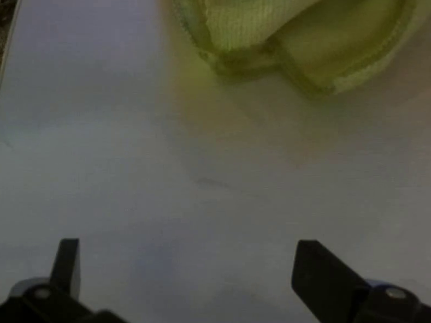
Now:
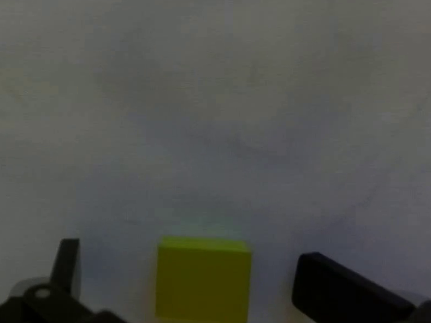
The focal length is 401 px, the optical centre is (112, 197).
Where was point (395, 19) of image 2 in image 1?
[353, 269]
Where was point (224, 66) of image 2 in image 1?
[230, 283]
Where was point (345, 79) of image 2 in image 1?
hidden
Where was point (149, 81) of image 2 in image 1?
[172, 285]
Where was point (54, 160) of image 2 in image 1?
out of view
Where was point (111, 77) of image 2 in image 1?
[142, 277]
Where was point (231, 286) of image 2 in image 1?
out of view
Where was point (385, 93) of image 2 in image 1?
hidden
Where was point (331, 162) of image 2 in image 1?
out of view
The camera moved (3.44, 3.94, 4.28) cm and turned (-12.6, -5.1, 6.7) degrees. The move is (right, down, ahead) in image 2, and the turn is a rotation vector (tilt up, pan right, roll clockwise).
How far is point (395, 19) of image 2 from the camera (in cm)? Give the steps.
Match in image 1: (353, 269)
Lens distortion: small
Without the rotation = (353, 269) rotated by (12.6, 5.1, -6.7) degrees = (404, 150)
Parallax in y = 150 − 19 = 131 px
Pixels from centre = 150 − 197 = -47 px
Depth = (focal length × move down − pixels from centre × move ahead) / parallax = (401 × 3.94 − (-47) × 4.28) / 131 = (1579.94 − (-201.16)) / 131 = 1781.1 / 131 = 13.6 cm
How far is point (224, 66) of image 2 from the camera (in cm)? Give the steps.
Match in image 1: (230, 283)
Lens distortion: small
Without the rotation = (230, 283) rotated by (12.6, 5.1, -6.7) degrees = (272, 178)
Parallax in y = 178 − 66 = 112 px
Pixels from centre = 178 − 197 = -19 px
Depth = (focal length × move down − pixels from centre × move ahead) / parallax = (401 × 3.94 − (-19) × 4.28) / 112 = (1579.94 − (-81.32)) / 112 = 1661.26 / 112 = 14.8 cm
